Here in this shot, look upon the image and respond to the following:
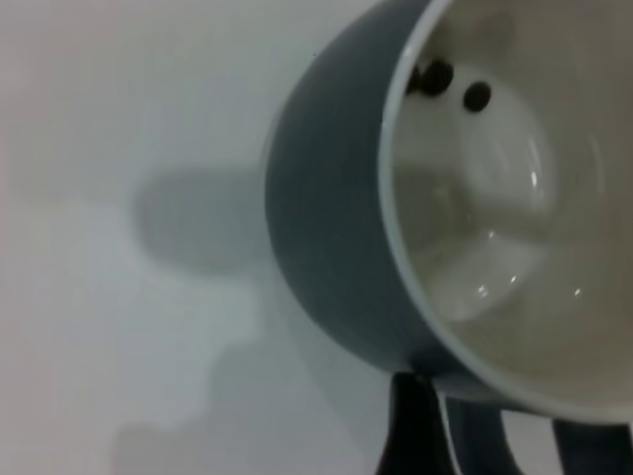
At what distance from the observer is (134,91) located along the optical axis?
0.571ft

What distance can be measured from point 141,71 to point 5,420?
0.10m

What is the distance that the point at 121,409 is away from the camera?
17.4cm

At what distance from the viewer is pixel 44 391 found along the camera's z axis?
0.17 metres

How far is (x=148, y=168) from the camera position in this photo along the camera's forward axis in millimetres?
175

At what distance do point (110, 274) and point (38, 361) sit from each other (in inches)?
1.16

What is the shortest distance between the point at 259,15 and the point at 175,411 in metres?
0.12

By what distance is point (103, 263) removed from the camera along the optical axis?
0.567ft

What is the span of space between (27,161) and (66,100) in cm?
1.9

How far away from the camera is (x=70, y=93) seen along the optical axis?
0.17 m

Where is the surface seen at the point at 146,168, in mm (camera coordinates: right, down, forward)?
(-47, -19, 175)

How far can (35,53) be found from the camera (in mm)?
168

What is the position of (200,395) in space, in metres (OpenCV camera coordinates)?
(-0.033, 0.045, 0.179)

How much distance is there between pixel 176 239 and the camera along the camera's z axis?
0.18 meters

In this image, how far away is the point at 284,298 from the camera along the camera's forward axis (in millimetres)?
184

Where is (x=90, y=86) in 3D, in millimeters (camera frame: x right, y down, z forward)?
(-61, -41, 171)

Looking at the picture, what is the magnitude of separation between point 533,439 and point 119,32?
6.84 inches

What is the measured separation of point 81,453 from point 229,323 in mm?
52
